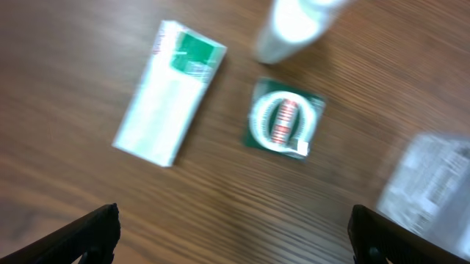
1. gap between jaw tips and the small green-labelled box at pixel [286, 112] (centimetres)? Round it. Tell me briefly.
Close to 14 cm.
